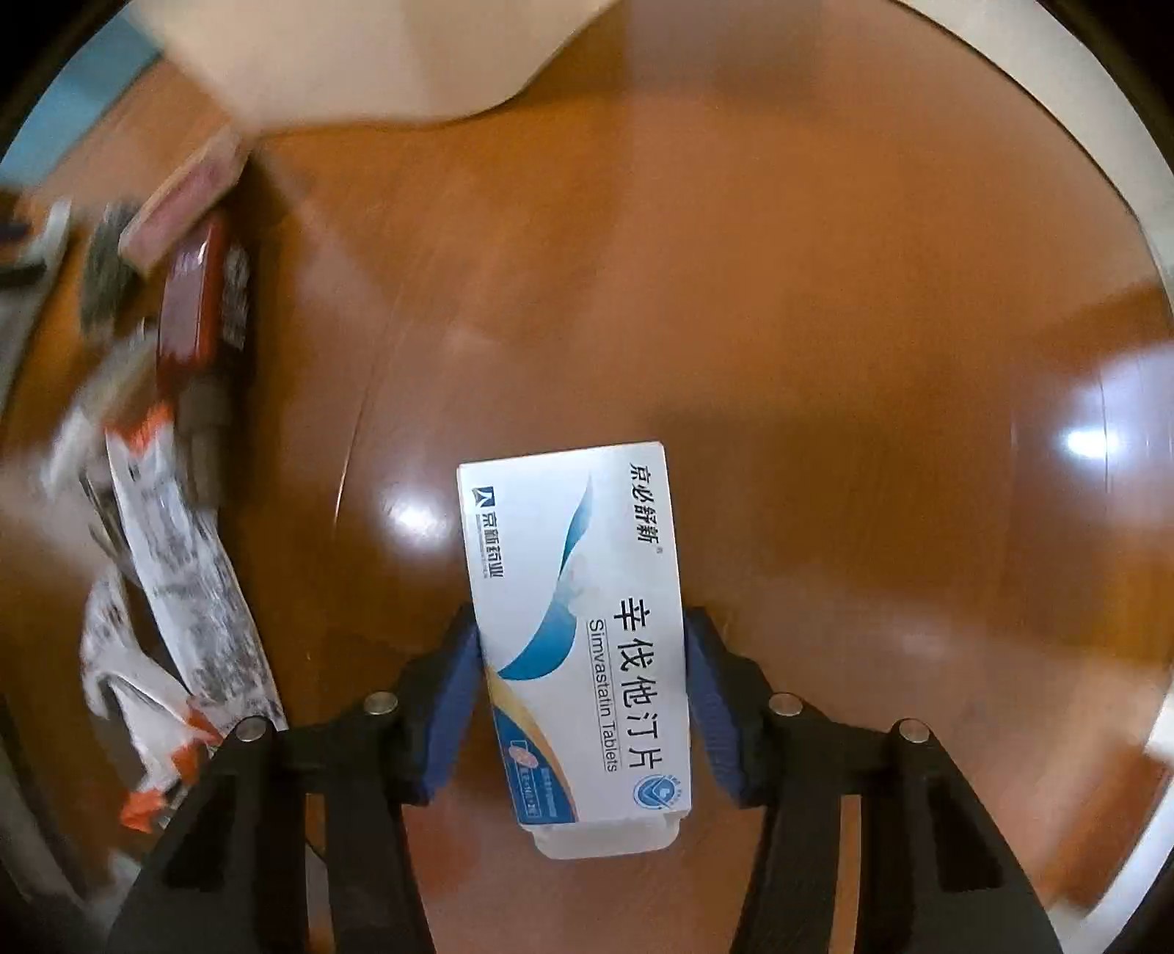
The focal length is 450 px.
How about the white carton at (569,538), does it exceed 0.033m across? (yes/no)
Yes.
